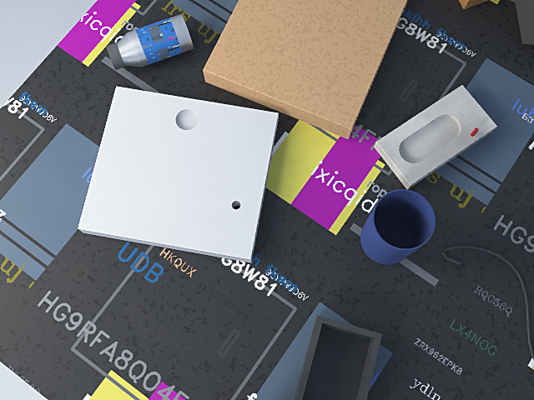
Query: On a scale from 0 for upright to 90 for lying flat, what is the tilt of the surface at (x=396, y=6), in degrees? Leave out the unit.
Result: 90
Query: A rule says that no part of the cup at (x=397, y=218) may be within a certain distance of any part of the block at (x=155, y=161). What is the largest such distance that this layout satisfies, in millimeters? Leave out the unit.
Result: 117
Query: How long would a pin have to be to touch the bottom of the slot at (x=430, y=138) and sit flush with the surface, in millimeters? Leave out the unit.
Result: 7
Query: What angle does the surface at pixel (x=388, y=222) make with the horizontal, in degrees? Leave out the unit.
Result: 0
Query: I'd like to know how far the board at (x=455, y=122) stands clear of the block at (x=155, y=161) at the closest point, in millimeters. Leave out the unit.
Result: 118
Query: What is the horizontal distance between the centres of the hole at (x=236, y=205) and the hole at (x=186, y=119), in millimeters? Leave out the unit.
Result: 120
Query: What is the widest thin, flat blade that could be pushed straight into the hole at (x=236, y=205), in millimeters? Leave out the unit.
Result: 10
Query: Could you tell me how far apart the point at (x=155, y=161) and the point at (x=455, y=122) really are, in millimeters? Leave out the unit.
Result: 357
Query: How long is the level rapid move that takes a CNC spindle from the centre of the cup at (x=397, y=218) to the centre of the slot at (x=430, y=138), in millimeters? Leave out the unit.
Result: 129
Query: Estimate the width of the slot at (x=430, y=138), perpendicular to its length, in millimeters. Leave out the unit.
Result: 33
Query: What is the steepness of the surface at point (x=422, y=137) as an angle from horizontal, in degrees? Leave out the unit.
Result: 0
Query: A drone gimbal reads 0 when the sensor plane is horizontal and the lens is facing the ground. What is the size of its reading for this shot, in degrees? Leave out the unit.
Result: 16
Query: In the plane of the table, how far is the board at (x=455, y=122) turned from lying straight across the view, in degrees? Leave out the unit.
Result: 34
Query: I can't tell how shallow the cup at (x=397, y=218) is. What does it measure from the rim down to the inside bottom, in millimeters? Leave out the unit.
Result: 93
